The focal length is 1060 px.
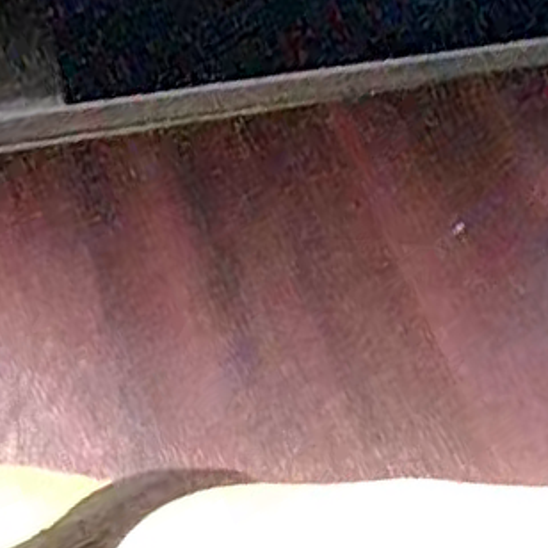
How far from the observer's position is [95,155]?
56.2 cm

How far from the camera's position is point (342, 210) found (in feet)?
2.069

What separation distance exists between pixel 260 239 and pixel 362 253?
0.068 metres

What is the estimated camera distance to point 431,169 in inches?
24.81

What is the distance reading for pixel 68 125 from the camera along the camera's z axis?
1.801 ft

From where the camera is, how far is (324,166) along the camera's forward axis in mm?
606

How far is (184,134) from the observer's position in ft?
1.861

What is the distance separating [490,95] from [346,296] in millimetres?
152

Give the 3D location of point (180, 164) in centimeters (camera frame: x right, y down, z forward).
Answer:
(-5.1, -6.0, 57.8)

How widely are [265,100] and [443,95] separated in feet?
0.345

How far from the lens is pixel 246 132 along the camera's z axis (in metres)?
0.578

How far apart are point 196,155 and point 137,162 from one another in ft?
0.105

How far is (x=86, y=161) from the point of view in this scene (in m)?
0.565

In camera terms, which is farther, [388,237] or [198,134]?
[388,237]

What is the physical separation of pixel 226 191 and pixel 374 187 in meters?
0.090

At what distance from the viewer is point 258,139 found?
58.2cm

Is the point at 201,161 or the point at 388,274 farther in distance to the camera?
the point at 388,274

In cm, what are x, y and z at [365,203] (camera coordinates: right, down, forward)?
(5.5, -4.2, 63.2)

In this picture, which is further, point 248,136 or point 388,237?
point 388,237

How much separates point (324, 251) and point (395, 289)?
59 millimetres

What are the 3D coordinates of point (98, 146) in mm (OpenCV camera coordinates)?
(-91, -66, 555)
